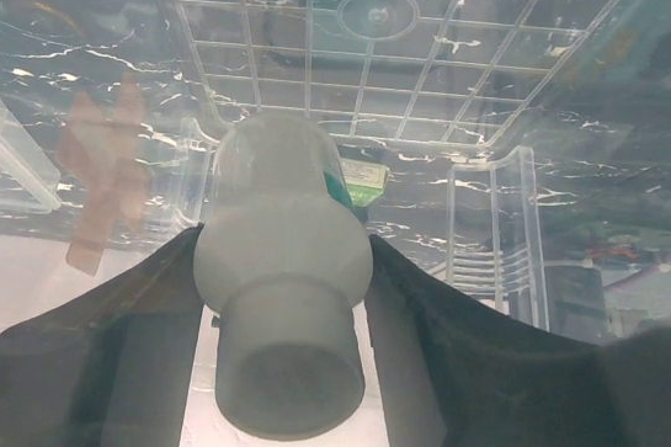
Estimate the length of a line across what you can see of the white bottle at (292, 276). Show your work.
Real size ≈ 4.5 cm
Opposite edges: (195, 276), (369, 276)
Size in pixels = 369 − 195 = 174 px
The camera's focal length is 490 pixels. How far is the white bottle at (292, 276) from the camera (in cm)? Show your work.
Distance = focal length × real size ÷ size in pixels = 490 × 4.5 ÷ 174 = 12.7 cm
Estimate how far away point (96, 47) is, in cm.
19.0
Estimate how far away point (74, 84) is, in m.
0.220
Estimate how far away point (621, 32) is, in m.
0.149
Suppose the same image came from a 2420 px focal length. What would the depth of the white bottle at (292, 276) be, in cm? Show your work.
Distance = focal length × real size ÷ size in pixels = 2420 × 4.5 ÷ 174 = 62.6 cm
